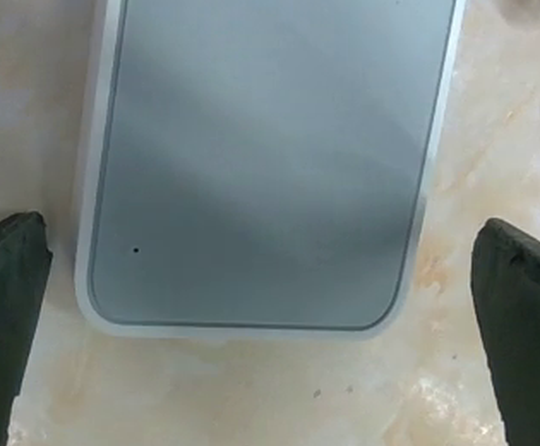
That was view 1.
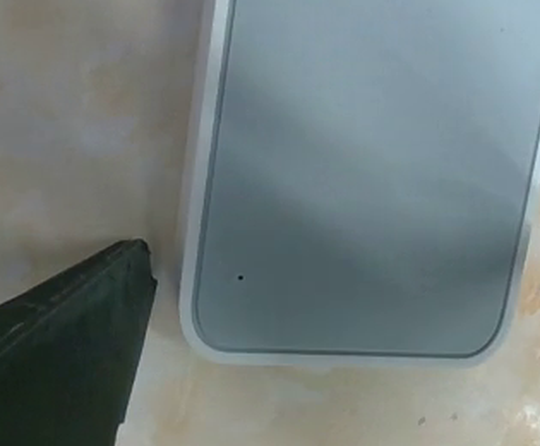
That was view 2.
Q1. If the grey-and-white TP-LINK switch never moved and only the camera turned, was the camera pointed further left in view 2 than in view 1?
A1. Yes

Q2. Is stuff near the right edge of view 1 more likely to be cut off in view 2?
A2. Yes

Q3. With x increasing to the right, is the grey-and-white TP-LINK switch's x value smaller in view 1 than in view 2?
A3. Yes

